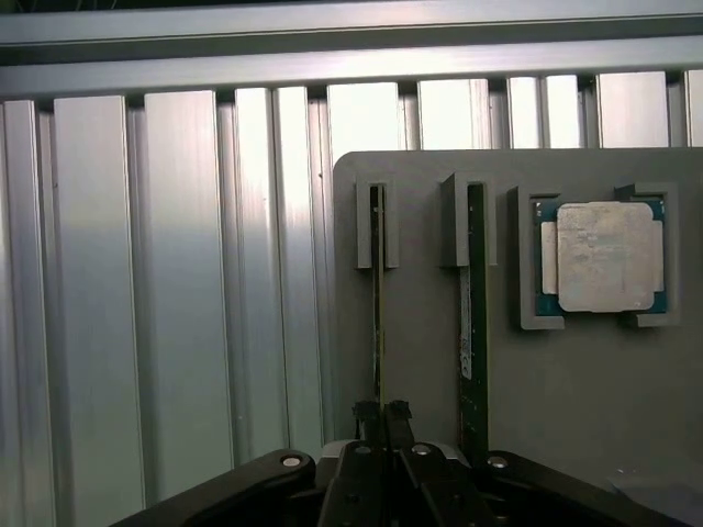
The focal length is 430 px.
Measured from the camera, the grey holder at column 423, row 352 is 18.1cm away.
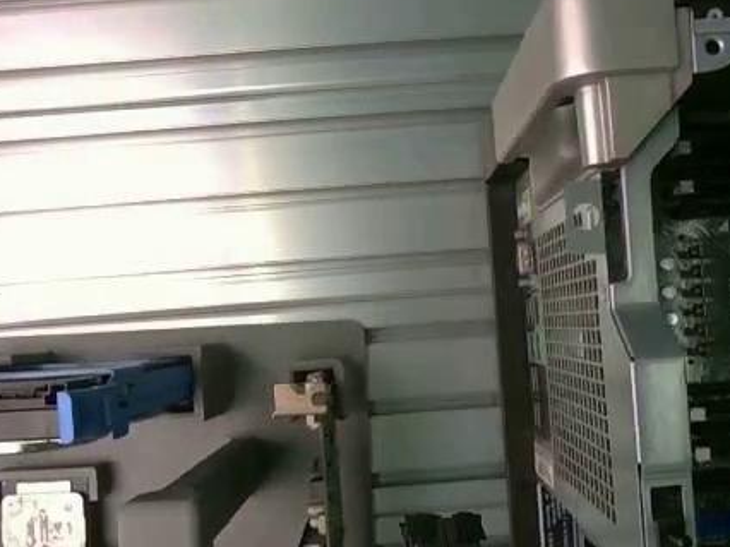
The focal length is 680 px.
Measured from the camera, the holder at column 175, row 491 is 23.8cm away.
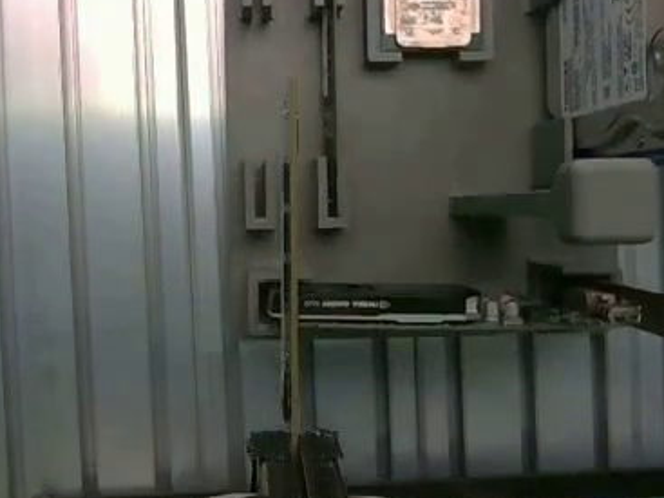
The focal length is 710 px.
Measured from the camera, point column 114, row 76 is 36.6cm away.
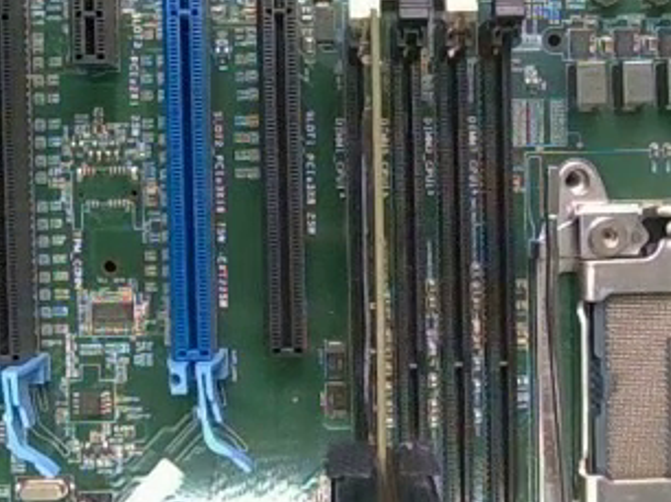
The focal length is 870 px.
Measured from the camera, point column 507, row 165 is 19.6cm away.
